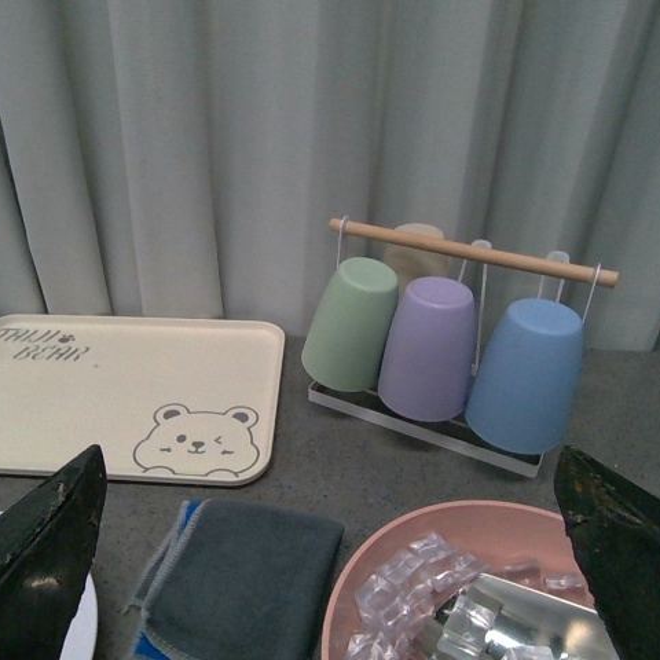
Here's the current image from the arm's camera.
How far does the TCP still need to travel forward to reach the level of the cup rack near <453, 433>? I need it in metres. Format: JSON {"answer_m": 0.309}
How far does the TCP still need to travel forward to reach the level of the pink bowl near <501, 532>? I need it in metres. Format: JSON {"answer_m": 0.147}
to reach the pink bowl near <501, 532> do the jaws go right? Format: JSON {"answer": true}
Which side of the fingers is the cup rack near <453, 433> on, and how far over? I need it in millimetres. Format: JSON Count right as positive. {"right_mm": 153}
